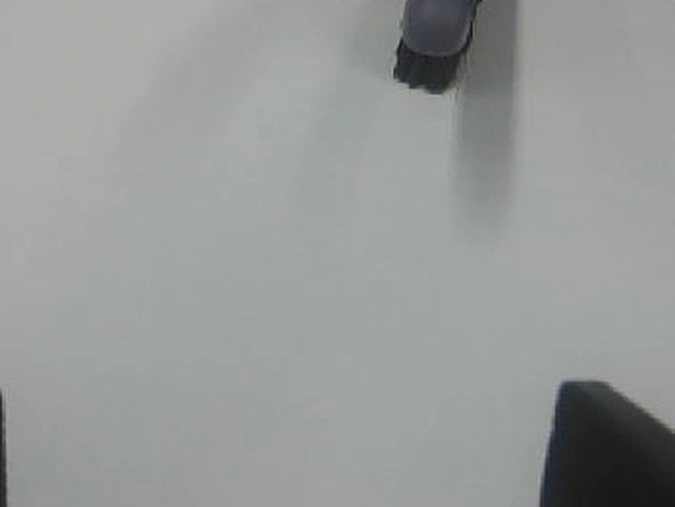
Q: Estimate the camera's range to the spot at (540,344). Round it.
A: 45 cm or so.
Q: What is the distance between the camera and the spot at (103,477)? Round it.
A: Roughly 39 cm from the viewpoint.
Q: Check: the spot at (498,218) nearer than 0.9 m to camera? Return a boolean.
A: True
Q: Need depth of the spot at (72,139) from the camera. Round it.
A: Its depth is about 52 cm.
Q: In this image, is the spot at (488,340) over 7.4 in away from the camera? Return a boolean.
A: True
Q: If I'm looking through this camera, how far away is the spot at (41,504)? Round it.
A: The depth is 38 cm.
